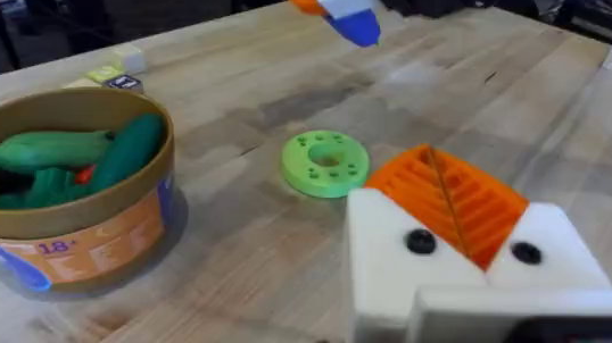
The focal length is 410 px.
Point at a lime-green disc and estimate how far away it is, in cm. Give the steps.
Pixel: (324, 165)
Edges: (281, 164), (370, 164)
Span in the image = 370 − 281 = 89 px
Physical span ≈ 8.8 cm
Depth = focal length × physical span ÷ span in the image = 410 × 8.8 ÷ 89 = 40.5 cm
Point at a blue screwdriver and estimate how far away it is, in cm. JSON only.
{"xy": [361, 27], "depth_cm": 38.0}
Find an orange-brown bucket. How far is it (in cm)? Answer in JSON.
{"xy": [81, 241], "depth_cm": 25.2}
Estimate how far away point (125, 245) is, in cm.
27.7
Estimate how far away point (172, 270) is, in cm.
31.6
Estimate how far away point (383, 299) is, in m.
0.10
